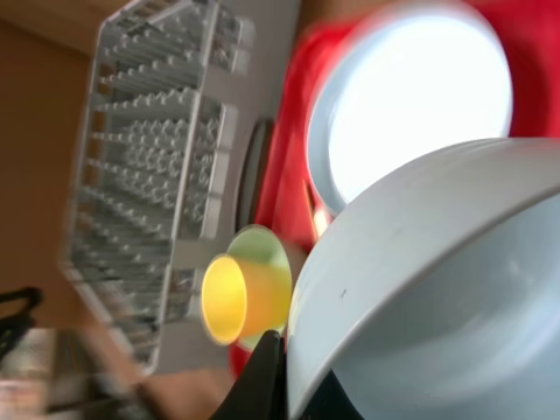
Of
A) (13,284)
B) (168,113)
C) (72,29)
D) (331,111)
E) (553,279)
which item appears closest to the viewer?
(553,279)

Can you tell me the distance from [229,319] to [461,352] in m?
0.246

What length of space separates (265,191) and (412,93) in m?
0.194

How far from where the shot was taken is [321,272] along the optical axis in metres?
0.089

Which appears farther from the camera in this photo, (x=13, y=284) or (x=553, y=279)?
(x=13, y=284)

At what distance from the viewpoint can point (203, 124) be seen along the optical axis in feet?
1.329

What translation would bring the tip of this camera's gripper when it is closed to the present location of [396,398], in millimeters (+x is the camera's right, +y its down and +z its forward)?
(42, 36, 45)

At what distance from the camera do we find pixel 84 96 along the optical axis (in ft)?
2.600

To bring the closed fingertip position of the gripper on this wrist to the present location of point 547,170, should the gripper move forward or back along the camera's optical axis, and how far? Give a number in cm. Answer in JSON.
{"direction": "back", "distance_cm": 3.3}

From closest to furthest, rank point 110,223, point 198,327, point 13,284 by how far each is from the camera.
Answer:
point 198,327 < point 110,223 < point 13,284

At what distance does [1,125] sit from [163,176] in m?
0.383

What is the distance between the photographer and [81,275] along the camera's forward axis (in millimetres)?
692

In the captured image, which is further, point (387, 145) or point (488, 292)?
point (387, 145)

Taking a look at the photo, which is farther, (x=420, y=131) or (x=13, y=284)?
(x=13, y=284)

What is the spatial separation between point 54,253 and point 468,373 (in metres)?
0.913

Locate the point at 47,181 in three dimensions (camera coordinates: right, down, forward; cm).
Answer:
(-49.0, -6.1, 80.1)

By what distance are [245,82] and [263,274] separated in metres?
0.216

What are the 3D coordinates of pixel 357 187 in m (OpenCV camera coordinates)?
(0.071, -0.021, 0.345)

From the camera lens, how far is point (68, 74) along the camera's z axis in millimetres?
769

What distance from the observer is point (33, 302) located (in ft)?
1.437

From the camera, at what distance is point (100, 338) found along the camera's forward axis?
2.704ft

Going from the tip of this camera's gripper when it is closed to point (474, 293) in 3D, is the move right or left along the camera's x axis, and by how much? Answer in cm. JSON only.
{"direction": "right", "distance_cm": 7.1}

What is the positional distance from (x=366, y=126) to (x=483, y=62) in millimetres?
108

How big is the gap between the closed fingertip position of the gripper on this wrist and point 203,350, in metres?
0.392

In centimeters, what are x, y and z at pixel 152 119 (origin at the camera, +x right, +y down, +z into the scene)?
(-21.2, -15.1, 63.2)

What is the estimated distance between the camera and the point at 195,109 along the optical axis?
39.7cm

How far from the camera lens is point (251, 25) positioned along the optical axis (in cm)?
41.1
